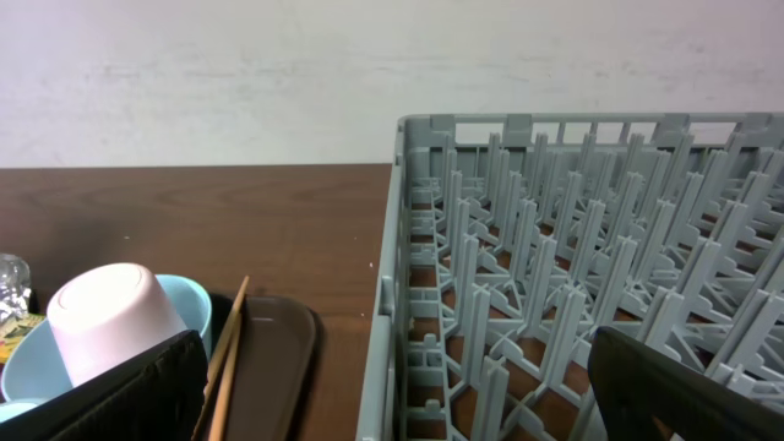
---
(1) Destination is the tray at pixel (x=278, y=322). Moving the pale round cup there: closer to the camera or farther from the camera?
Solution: farther
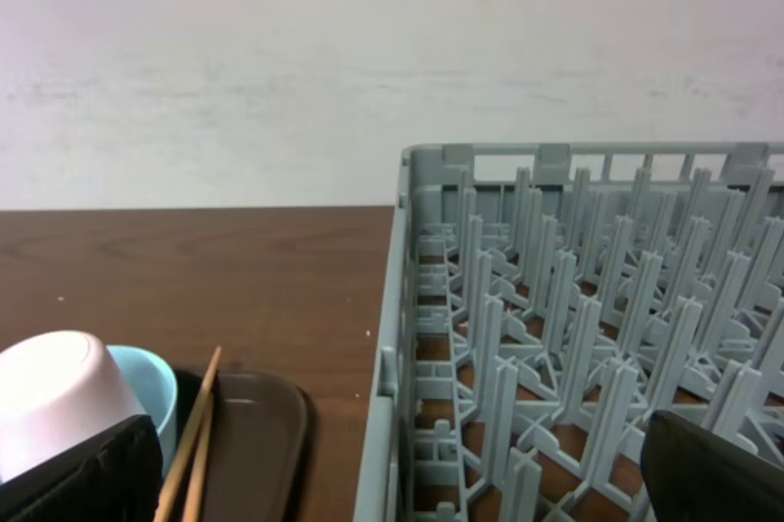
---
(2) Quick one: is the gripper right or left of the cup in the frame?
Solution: right
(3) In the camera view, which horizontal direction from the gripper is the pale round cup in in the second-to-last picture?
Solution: left
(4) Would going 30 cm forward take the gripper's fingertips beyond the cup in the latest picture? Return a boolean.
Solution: true
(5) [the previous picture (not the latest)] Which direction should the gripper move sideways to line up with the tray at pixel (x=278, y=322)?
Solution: left
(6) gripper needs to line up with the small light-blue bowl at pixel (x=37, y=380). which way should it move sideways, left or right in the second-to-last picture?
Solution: left
